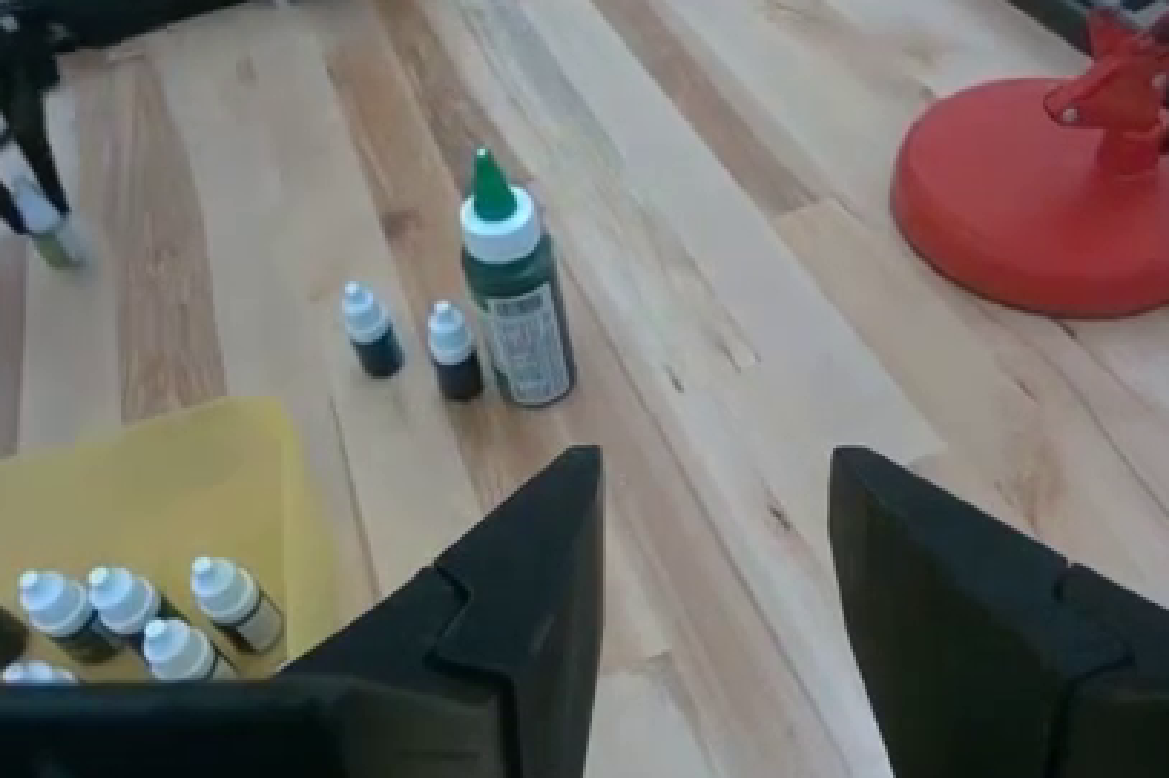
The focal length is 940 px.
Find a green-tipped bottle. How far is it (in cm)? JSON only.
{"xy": [506, 256], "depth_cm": 33.2}
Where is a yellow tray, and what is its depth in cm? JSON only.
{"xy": [182, 489], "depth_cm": 33.1}
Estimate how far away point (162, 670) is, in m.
0.290
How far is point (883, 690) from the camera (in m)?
0.090
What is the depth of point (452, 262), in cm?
46.0
